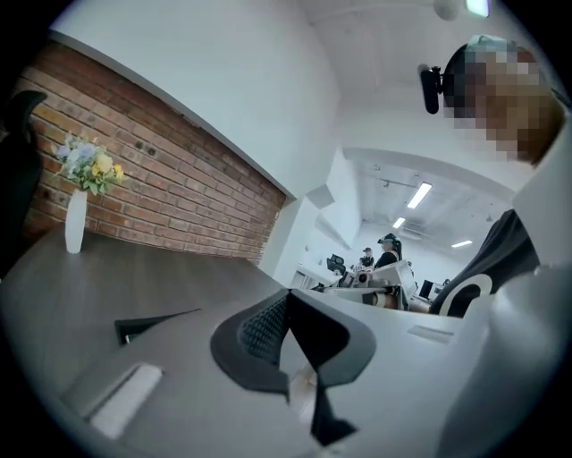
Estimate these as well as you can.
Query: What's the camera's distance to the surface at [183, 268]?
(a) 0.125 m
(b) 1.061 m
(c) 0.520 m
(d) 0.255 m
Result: (c)
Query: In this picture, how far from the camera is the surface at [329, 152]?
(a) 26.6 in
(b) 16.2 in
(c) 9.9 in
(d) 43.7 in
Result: (d)
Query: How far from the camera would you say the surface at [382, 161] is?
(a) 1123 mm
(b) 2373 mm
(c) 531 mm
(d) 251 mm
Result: (a)
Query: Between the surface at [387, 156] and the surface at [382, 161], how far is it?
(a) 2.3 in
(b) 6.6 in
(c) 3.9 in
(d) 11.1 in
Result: (c)
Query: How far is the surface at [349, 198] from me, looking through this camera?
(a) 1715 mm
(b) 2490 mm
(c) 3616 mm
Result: (b)
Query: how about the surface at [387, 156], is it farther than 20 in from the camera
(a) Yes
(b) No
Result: (a)
